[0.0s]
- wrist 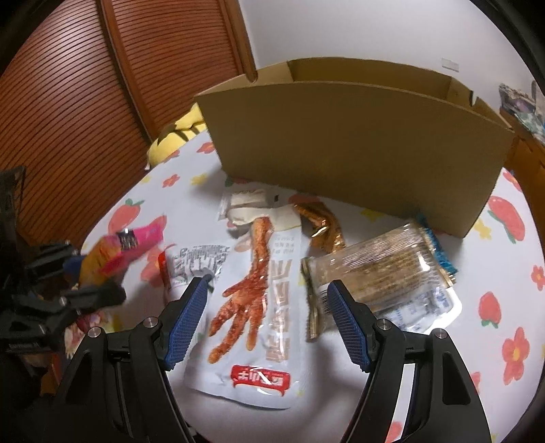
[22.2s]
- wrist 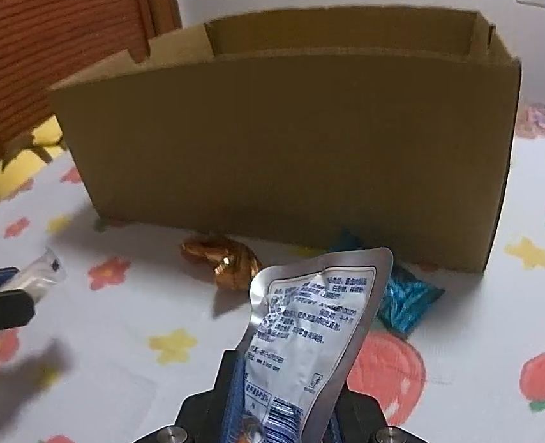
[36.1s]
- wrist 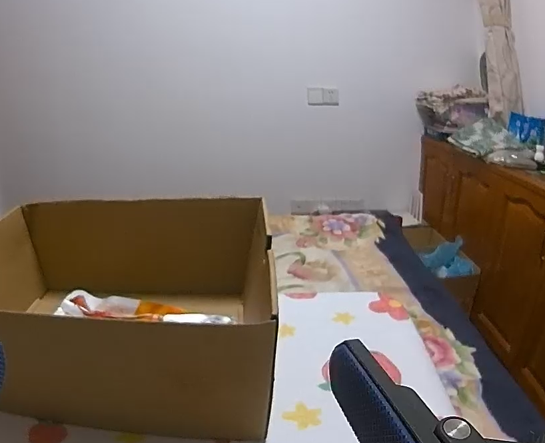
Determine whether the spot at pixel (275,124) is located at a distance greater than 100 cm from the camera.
Yes.
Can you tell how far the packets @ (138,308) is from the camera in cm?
42.1
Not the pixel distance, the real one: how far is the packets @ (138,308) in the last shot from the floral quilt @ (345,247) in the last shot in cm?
101.6
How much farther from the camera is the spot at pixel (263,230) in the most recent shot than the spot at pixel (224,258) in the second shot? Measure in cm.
18.2
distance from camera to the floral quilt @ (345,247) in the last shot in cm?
136.0
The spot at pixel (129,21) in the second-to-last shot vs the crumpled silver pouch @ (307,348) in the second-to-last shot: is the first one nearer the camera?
No.
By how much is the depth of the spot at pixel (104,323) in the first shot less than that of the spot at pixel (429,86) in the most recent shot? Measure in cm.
195.5
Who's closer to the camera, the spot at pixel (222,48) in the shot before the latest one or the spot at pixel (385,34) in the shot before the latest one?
spot at pixel (385,34) in the shot before the latest one
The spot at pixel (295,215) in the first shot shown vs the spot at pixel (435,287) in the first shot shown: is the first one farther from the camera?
Yes.
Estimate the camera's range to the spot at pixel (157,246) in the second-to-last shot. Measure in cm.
27.2
